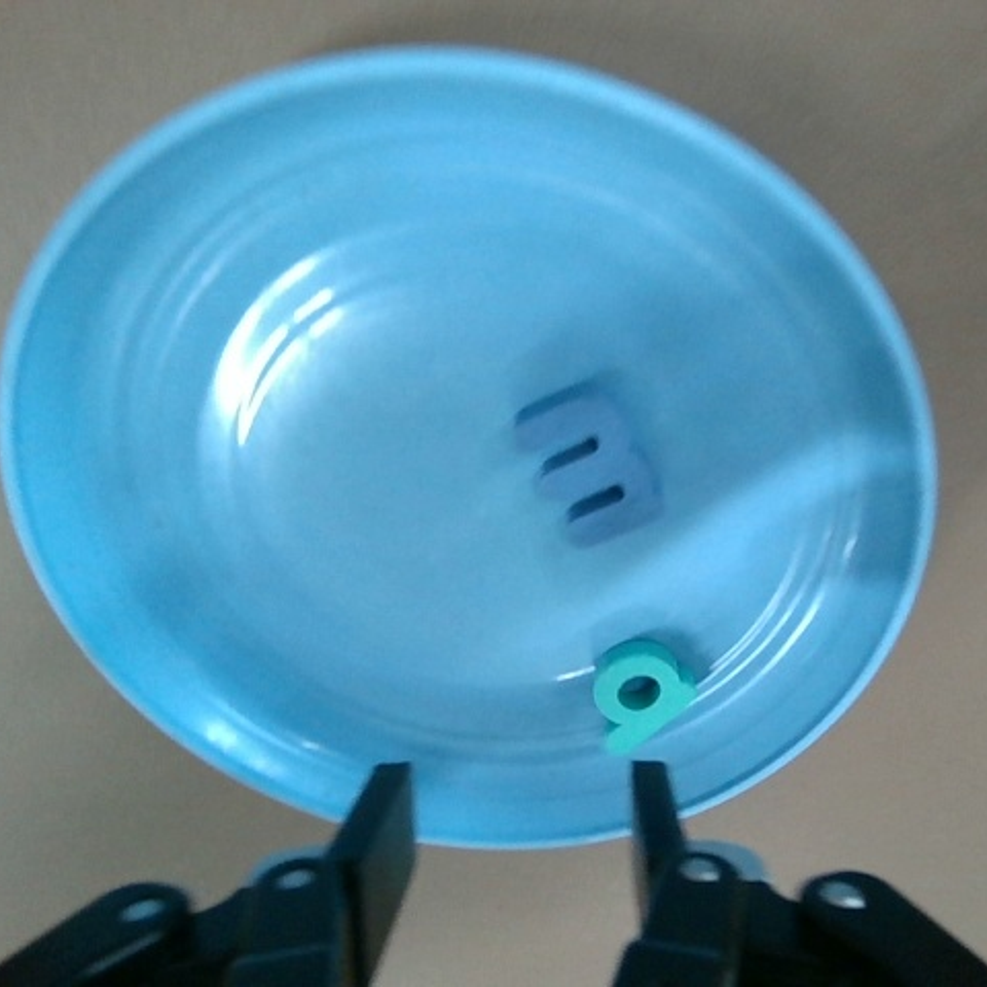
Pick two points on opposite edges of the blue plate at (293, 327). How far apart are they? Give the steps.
Real span: about 18.8 cm
Edges: (9, 336), (925, 555)
Apparent span = sqrt((925 - 9)^2 + (555 - 336)^2) = 942 px
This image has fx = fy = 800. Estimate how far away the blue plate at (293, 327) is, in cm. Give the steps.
Distance = focal length * real span / apparent span = 800 * 18.8 / 942 = 16.0 cm
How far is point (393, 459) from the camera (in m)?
0.183
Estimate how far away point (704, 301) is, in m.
0.161
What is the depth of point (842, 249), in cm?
13.8
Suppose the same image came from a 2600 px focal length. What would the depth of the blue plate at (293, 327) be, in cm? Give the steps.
Distance = focal length * real span / apparent span = 2600 * 18.8 / 942 = 51.9 cm
